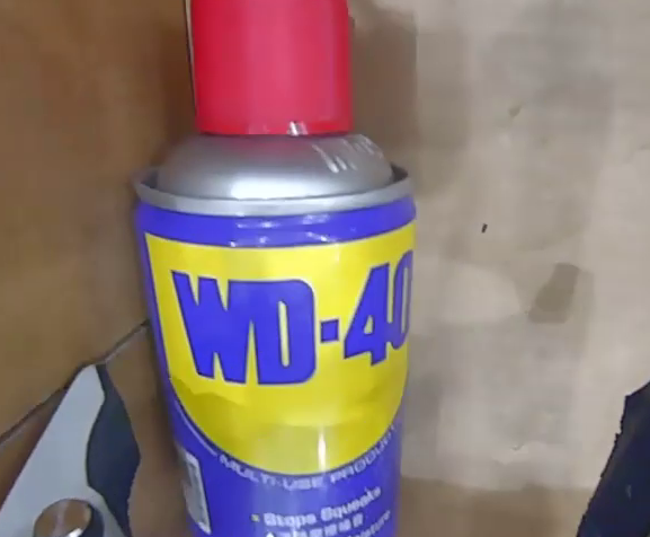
Query: What's the depth of the spray can at x=287, y=384 in this frame?
(A) 2.6 inches (B) 4.3 inches
Result: B
Query: What distance is there between the spot at pixel x=286, y=228 and the spray can at x=287, y=384?
(A) 3.7 inches (B) 1.2 inches (C) 2.2 inches
Result: B
Query: Which is the more distant of the spot at pixel x=380, y=40 and the spot at pixel x=179, y=407?
(A) the spot at pixel x=179, y=407 (B) the spot at pixel x=380, y=40
Result: B
Query: Which is closer: the spot at pixel x=611, y=41, the spot at pixel x=571, y=524?
(A) the spot at pixel x=611, y=41 (B) the spot at pixel x=571, y=524
Result: A
Query: what is distance of the spot at pixel x=456, y=423 to the camera
(A) 3.4 inches (B) 6.9 inches (C) 1.7 inches
Result: B
Query: How far back from the lens is the spot at pixel x=286, y=228?
(A) 9.7 inches (B) 4.0 inches (C) 6.2 inches (D) 2.5 inches
Result: B
